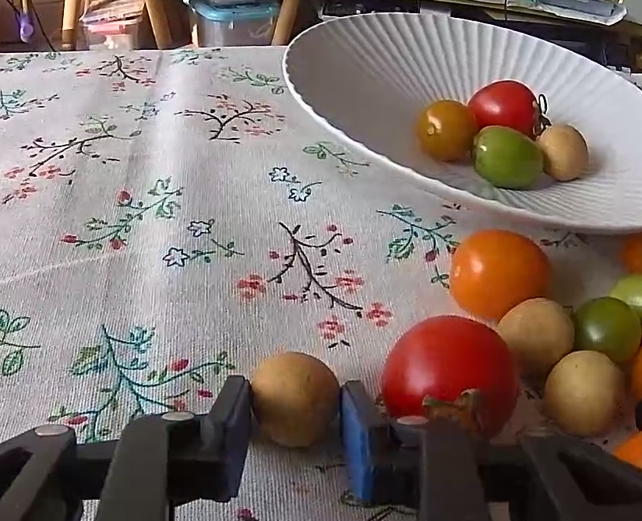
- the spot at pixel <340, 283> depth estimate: 209 mm
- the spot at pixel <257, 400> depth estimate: 143 mm
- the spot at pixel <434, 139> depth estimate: 256 mm
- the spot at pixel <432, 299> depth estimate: 209 mm
